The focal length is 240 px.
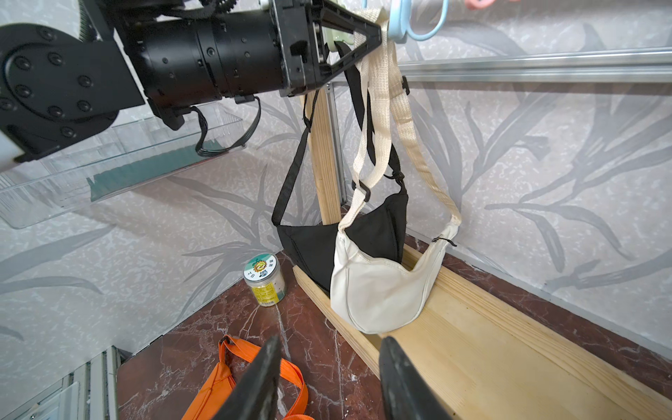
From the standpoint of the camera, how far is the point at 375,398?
0.387 meters

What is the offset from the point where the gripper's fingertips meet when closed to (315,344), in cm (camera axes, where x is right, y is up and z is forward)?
(-2.7, -19.7, 37.6)

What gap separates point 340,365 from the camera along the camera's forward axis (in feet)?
1.424

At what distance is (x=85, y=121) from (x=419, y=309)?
524mm

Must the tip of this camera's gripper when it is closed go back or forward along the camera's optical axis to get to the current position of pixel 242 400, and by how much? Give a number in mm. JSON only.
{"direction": "back", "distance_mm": 32}

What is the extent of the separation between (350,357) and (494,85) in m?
0.523

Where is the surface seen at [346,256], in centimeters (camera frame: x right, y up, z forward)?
(2.7, -6.1, 34.3)

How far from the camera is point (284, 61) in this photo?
17.7 cm

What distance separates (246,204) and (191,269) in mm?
208

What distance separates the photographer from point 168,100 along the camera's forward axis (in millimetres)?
185

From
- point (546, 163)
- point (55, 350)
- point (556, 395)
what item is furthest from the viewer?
point (55, 350)

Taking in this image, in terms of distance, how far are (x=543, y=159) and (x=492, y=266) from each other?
0.841 ft

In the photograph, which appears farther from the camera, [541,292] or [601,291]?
[541,292]

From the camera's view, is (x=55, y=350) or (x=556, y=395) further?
(x=55, y=350)

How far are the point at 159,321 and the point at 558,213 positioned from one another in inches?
35.30

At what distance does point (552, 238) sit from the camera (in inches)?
17.64

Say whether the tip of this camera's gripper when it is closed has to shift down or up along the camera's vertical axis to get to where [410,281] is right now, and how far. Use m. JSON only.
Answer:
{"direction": "down", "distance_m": 0.068}

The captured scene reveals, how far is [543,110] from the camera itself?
37.7 cm

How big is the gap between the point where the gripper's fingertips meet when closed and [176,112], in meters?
0.207

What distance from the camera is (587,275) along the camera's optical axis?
0.433 metres

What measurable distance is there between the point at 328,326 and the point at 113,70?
0.484m

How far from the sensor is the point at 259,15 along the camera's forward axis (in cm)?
18.5

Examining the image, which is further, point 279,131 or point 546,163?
point 279,131

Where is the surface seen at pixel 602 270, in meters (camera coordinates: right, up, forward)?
(0.482, -0.096, 0.412)

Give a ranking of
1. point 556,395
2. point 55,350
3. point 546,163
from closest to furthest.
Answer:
point 556,395 → point 546,163 → point 55,350

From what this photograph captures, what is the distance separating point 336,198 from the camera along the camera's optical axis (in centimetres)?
52.9

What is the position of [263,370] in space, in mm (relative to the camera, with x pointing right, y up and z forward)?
(-20, -46, 74)
